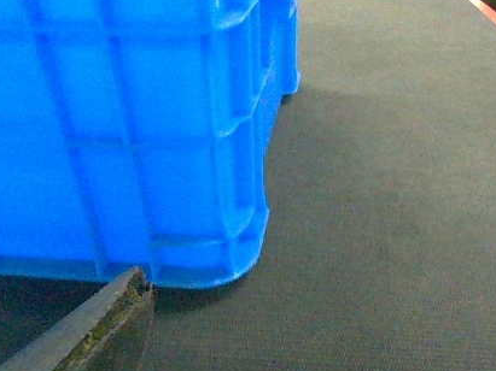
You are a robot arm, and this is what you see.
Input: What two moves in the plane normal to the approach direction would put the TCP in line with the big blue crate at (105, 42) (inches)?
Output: 3.4 inches to the left; 0.9 inches up
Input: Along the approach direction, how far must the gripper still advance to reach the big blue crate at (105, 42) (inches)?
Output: 4.2 inches
